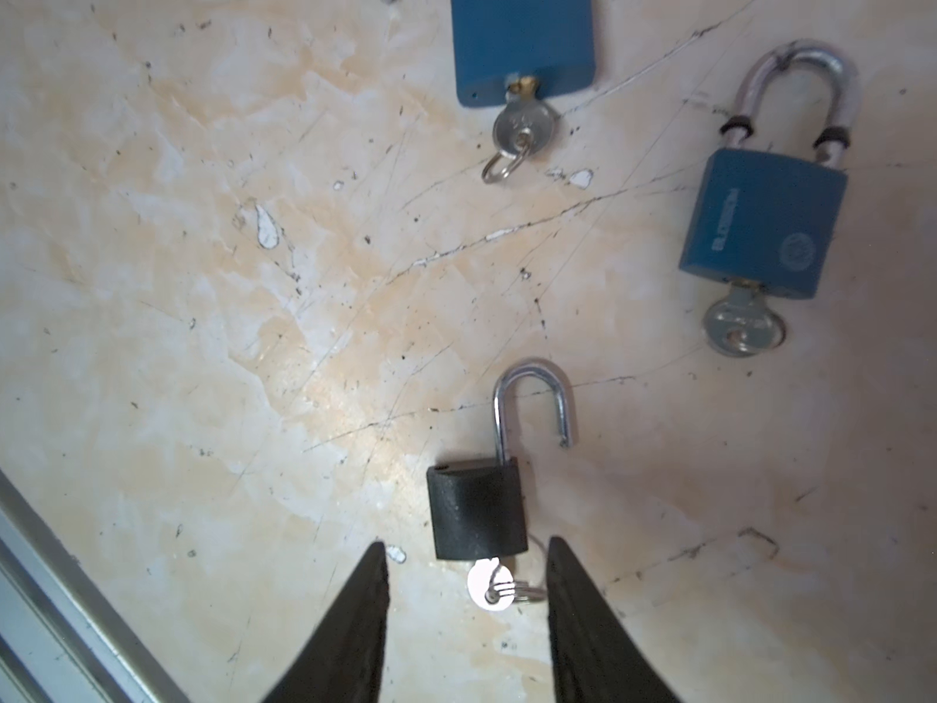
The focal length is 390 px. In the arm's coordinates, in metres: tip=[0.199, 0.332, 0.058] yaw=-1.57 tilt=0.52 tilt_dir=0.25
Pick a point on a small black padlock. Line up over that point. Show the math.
Small black padlock: at (476, 514)
Going straight down, the gripper lands at: (472, 512)
Offset right in the image ~ 0.001 m
Offset up in the image ~ -0.001 m
Image right, in the arm's axes = (cos(yaw), sin(yaw)) = (cos(-1.57), sin(-1.57)) = (0.001, -1.000)
Image up, in the arm's axes = (-sin(yaw), cos(yaw)) = (1.000, 0.001)
Move = offset right * image right + offset up * image up = 0.001 * (0.001, -1.000) + (-0.001) * (1.000, 0.001) = (-0.001, -0.001) m
Goal = tip + move = (0.199, 0.332) + (-0.001, -0.001) = (0.198, 0.331) m
Distance to move = sqrt((-0.001)**2 + (-0.001)**2) = 0.001 m
Lined up to begin with (within 0.02 m)? 0.001 < 0.02, so yes
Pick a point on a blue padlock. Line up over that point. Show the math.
Blue padlock: at (763, 224)
Going straight down, the gripper lands at: (472, 512)
Offset right in the image ~ 0.085 m
Offset up in the image ~ 0.083 m
Image right, in the arm's axes = (cos(yaw), sin(yaw)) = (cos(-1.57), sin(-1.57)) = (0.001, -1.000)
Image up, in the arm's axes = (-sin(yaw), cos(yaw)) = (1.000, 0.001)
Move = offset right * image right + offset up * image up = 0.085 * (0.001, -1.000) + 0.083 * (1.000, 0.001) = (0.083, -0.085) m
Goal = tip + move = (0.199, 0.332) + (0.083, -0.085) = (0.282, 0.247) m
Distance to move = sqrt(0.083**2 + (-0.085)**2) = 0.119 m
Lined up to begin with (within 0.02 m)? 0.119 >= 0.02, so no
